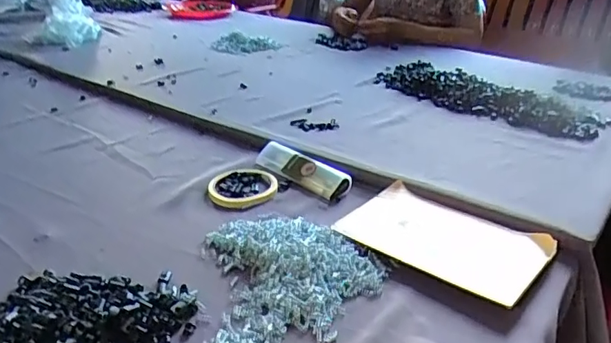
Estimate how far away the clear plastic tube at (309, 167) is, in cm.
73.9
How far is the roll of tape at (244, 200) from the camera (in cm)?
70.4
